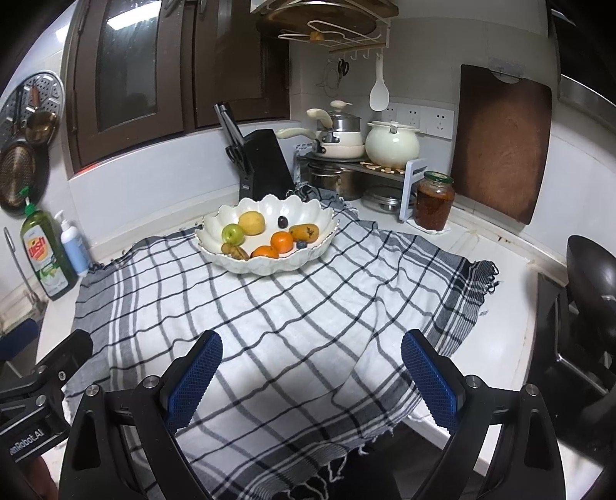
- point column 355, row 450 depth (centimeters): 21.2
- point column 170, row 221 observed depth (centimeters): 59.9
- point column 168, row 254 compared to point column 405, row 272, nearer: point column 405, row 272
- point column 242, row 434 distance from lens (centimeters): 19.8
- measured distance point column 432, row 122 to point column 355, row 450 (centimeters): 78.7
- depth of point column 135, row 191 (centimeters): 49.8
